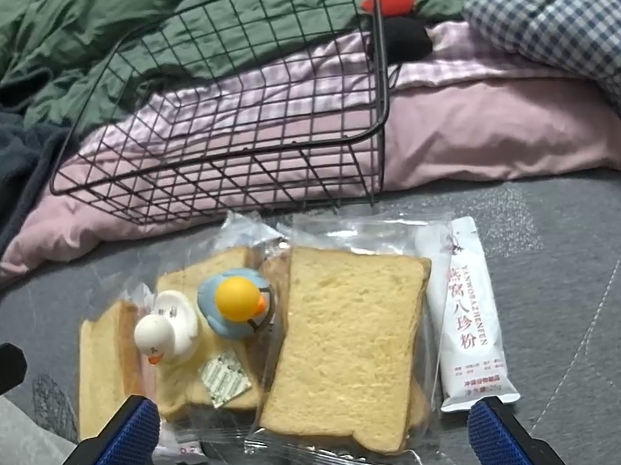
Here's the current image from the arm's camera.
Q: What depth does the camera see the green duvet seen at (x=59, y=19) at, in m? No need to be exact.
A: I'd say 0.54 m.
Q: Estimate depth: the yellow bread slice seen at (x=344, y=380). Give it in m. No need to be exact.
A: Roughly 0.21 m from the viewpoint.
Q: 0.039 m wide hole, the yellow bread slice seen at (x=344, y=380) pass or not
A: no
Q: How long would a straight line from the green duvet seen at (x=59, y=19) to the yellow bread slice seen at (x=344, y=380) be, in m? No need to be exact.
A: About 0.95 m apart.
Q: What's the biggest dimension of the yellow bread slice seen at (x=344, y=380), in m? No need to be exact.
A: 0.11 m end to end.
